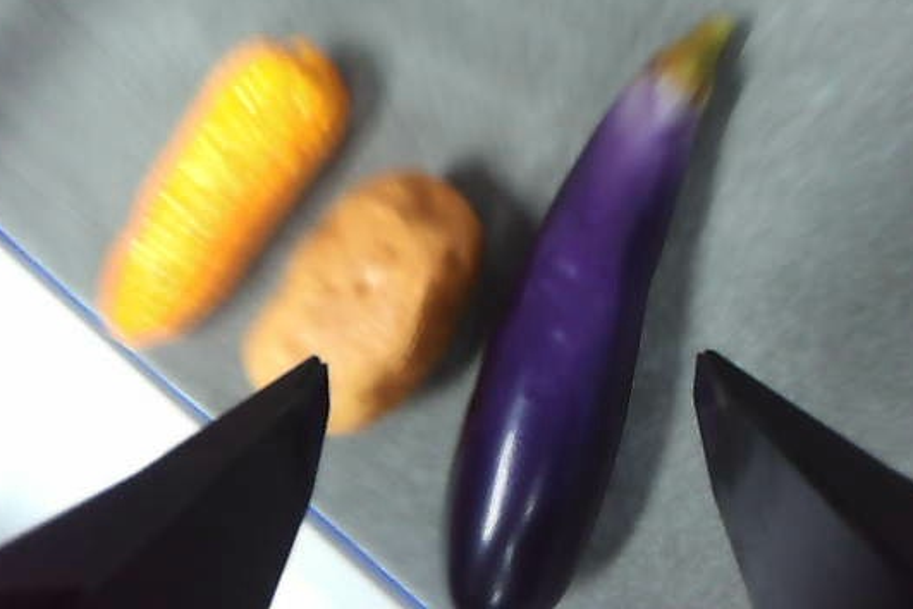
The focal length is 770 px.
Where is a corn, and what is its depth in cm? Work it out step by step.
Position in the image: (220, 186)
Edges: (111, 328), (320, 51)
Size in the image = sqrt((320 - 111)**2 + (328 - 51)**2) = 347 px
Actual size ~ 13.6 cm
Depth = focal length * actual size / size in the image = 770 * 13.6 / 347 = 30.2 cm
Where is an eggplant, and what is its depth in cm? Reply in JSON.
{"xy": [583, 300], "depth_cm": 22.7}
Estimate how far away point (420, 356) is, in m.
0.244
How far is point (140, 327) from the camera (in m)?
0.300
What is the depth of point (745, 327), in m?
0.243
